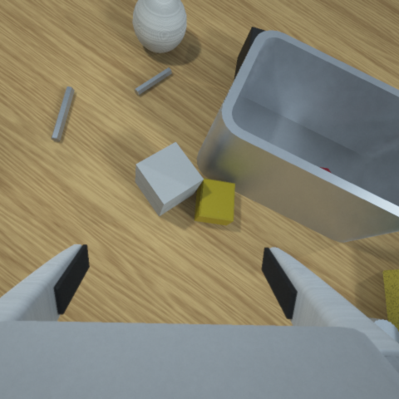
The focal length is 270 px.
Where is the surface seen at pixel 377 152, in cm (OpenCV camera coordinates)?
(17.5, -4.7, 28.8)

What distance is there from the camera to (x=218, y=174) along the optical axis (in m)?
0.24

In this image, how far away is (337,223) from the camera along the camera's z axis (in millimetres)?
237

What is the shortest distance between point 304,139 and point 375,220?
0.11 m

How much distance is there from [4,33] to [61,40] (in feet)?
0.18

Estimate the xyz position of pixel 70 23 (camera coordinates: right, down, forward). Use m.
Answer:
(-0.137, -0.185, 0.271)

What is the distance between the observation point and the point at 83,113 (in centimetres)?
24.5

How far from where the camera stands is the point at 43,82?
24.4 centimetres

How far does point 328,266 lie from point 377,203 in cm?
8.5

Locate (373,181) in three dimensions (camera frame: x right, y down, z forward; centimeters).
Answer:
(16.5, -1.7, 27.7)

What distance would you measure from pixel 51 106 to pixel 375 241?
0.33m

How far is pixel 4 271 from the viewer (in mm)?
191

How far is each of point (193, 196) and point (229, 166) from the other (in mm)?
45

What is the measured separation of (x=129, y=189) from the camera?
23.4cm

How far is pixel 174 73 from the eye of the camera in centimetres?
28.3

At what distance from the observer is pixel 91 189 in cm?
22.5

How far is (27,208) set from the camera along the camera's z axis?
20.8cm
